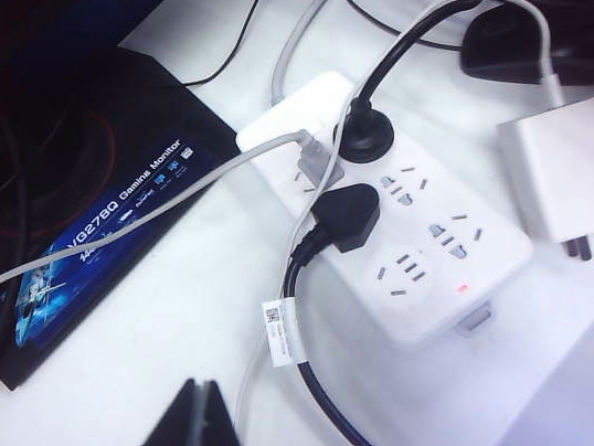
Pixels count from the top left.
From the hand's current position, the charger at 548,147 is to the right.
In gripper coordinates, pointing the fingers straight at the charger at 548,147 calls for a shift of 0.17 m right and 0.03 m down.
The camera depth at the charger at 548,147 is 0.27 m.
